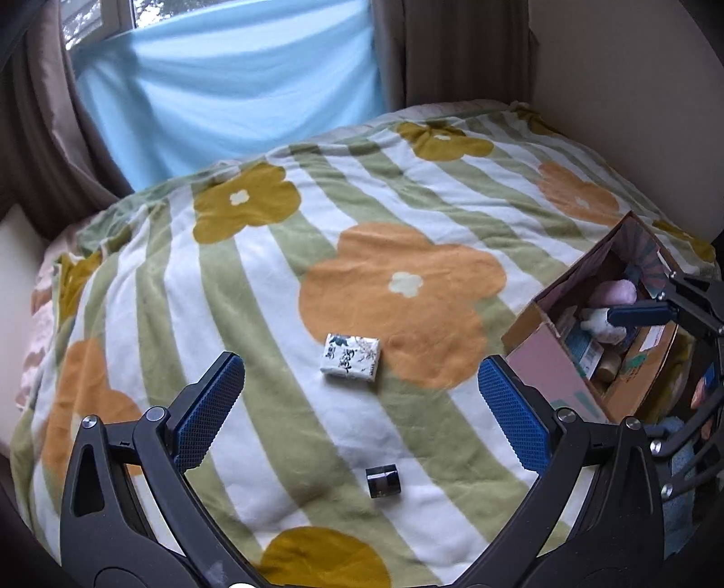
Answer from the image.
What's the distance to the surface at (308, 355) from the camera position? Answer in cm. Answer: It's roughly 32.6 centimetres from the lens.
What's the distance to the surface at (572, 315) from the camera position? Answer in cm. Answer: It's roughly 30.5 centimetres from the lens.
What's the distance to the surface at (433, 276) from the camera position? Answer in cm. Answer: It's roughly 38.0 centimetres from the lens.
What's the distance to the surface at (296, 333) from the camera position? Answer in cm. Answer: It's roughly 34.7 centimetres from the lens.
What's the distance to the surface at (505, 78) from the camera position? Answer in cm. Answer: It's roughly 93.0 centimetres from the lens.
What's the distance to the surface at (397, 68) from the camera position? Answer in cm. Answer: It's roughly 79.9 centimetres from the lens.
